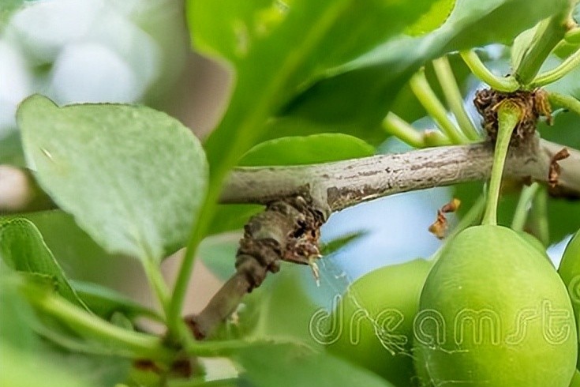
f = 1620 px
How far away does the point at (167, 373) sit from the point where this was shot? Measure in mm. 231 millimeters.
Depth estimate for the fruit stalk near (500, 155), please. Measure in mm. 255 millimeters.
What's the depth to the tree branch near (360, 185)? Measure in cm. 25.1 centimeters.
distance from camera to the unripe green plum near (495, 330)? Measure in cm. 22.7 centimeters.
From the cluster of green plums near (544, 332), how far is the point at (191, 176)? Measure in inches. 2.1 inches.
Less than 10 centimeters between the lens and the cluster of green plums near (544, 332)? No.
